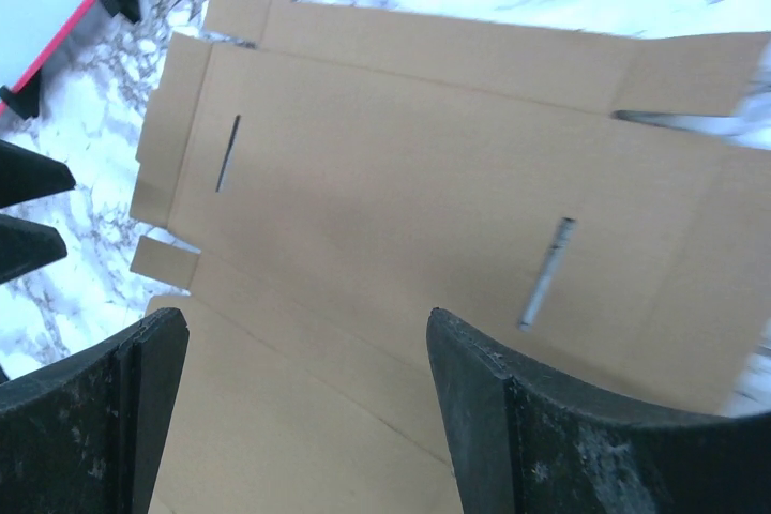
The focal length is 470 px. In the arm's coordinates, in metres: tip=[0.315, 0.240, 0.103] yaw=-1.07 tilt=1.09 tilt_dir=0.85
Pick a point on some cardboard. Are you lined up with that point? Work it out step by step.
Cardboard: at (413, 160)
Spot straight below the gripper: (412, 316)
Offset right in the image ≈ 0.004 m
Offset up in the image ≈ 0.075 m
Image right, in the arm's axes = (cos(yaw), sin(yaw)) = (cos(-1.07), sin(-1.07)) = (0.480, -0.877)
Image up, in the arm's axes = (-sin(yaw), cos(yaw)) = (0.877, 0.480)
Move = offset right * image right + offset up * image up = 0.004 * (0.480, -0.877) + 0.075 * (0.877, 0.480) = (0.068, 0.032) m
Goal = tip + move = (0.315, 0.240) + (0.068, 0.032) = (0.383, 0.272) m
Distance to move = sqrt(0.068^2 + 0.032^2) = 0.075 m
Lined up (within 0.02 m)? 0.075 >= 0.02, so no
